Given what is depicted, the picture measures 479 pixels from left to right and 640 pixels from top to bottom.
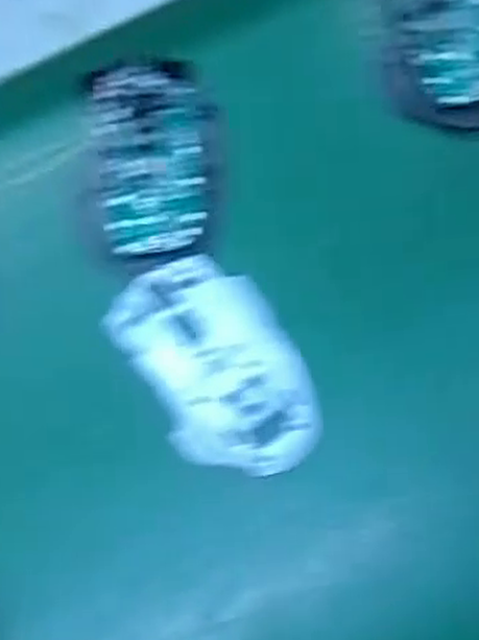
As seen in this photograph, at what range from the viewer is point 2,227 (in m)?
0.437

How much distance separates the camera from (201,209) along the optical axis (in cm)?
42.5

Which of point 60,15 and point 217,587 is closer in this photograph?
point 217,587

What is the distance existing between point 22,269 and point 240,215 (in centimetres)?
11.3

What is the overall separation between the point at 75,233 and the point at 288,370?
0.437 feet

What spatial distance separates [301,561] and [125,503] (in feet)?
0.292

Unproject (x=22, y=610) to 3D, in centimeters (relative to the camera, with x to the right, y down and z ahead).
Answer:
(-10.4, 13.9, 37.4)

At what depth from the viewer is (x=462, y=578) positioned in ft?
1.198

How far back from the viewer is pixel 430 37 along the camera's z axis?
0.442 m

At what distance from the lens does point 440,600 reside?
363mm

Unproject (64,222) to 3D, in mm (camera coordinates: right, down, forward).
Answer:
(-87, -45, 433)

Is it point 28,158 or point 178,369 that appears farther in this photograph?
point 28,158

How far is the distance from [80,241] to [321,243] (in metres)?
0.122

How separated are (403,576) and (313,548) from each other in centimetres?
4.6

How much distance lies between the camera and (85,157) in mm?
443

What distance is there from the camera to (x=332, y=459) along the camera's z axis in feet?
1.289

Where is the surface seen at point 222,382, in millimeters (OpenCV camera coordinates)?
(-7, 30, 369)

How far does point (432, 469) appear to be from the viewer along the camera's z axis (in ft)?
1.274

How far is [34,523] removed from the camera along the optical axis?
38.6 centimetres

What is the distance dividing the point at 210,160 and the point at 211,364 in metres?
0.118
